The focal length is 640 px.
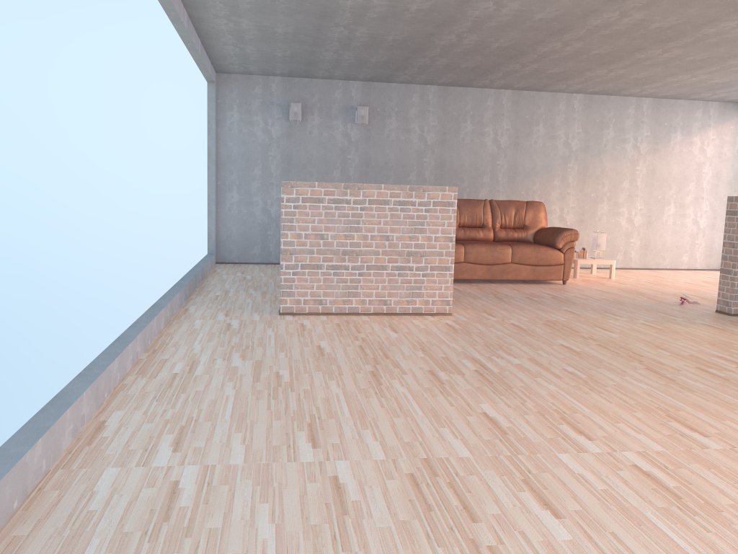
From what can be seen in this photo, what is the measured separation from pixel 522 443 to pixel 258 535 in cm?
119

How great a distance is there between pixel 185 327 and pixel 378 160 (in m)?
4.82

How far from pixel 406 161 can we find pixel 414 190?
3742 millimetres

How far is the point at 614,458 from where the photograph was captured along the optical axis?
96.0 inches

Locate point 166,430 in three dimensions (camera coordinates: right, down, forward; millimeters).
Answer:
(-820, 619, 2582)

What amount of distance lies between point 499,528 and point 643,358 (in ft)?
8.34

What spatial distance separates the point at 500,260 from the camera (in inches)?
287

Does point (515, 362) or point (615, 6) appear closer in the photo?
point (515, 362)

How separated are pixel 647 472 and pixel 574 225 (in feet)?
24.0

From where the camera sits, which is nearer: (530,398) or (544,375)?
(530,398)

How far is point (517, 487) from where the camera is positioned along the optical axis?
2.16m

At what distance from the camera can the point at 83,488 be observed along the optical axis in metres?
2.06

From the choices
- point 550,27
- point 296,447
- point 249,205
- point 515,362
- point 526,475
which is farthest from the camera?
point 249,205

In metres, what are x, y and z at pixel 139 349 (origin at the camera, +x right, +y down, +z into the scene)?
(-1.32, 0.42, 3.67)

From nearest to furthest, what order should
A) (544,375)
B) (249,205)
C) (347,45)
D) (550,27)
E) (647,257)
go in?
(544,375) < (550,27) < (347,45) < (249,205) < (647,257)

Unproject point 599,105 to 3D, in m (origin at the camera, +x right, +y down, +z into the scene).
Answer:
(3.27, -2.42, 9.05)

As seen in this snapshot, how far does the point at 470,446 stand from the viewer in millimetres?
2514

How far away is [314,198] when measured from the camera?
5.01m

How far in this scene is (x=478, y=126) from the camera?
8.83m

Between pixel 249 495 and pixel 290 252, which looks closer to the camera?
pixel 249 495

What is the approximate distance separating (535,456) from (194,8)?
4.63m

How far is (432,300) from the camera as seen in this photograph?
5259 millimetres

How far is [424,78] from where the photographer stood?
816cm
